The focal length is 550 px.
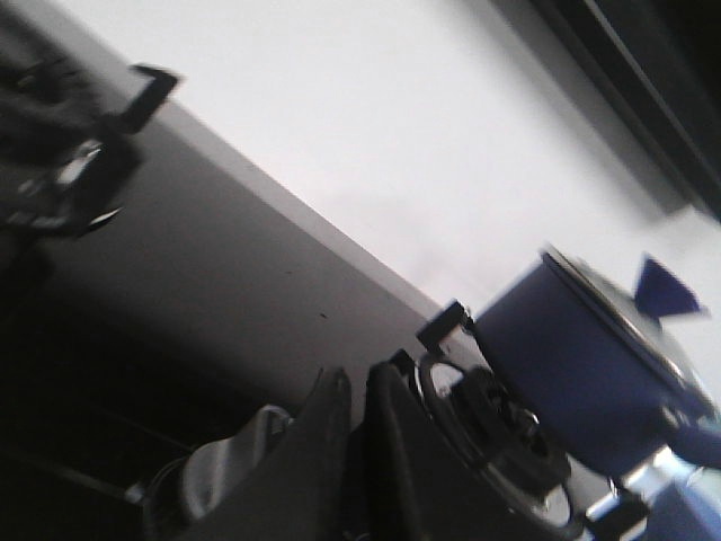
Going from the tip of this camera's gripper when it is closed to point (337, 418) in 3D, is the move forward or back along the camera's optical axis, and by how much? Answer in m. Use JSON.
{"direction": "back", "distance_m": 0.028}

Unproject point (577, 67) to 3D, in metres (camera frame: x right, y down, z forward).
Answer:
(0.228, -0.190, 0.590)

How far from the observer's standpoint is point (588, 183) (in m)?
0.660

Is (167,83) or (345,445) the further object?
(167,83)

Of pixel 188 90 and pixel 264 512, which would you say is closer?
pixel 264 512

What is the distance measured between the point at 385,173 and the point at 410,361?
22.2 centimetres

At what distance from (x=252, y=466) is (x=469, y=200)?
0.498 metres

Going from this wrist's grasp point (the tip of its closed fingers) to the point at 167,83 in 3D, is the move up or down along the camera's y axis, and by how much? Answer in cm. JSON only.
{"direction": "up", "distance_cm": 13.8}

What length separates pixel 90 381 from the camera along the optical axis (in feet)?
0.729

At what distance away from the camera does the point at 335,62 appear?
54.4 cm

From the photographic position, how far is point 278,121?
564 millimetres

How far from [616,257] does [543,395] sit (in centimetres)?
42.2

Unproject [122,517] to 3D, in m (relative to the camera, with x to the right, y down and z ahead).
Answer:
(-0.080, 0.091, 0.189)

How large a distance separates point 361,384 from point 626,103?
392 millimetres

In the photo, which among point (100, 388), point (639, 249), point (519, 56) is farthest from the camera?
point (639, 249)

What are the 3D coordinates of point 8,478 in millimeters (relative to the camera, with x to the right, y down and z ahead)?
(-109, 71, 173)

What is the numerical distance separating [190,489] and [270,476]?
14.4 cm

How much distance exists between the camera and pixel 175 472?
0.217 meters

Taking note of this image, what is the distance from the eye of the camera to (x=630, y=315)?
0.373 metres

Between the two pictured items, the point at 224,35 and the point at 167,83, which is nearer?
the point at 167,83

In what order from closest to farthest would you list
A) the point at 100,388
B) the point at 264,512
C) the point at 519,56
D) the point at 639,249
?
1. the point at 264,512
2. the point at 100,388
3. the point at 519,56
4. the point at 639,249

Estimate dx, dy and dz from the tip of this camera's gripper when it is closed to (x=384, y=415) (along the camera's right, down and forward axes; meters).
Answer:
(0.004, -0.006, -0.026)

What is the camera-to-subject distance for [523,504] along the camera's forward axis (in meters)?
0.390

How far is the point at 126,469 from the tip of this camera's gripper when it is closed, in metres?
0.131

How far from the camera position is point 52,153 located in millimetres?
276

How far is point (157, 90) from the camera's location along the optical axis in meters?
0.358

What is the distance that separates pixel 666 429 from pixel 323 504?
0.340 meters
